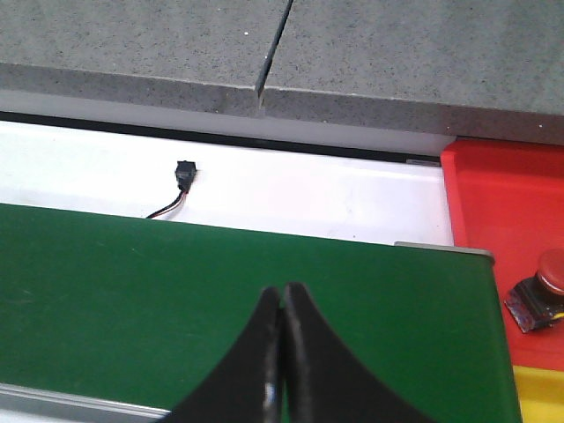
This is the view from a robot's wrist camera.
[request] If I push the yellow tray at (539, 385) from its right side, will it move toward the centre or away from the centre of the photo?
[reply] toward the centre
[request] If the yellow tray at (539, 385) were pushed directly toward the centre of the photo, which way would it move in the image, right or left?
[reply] left
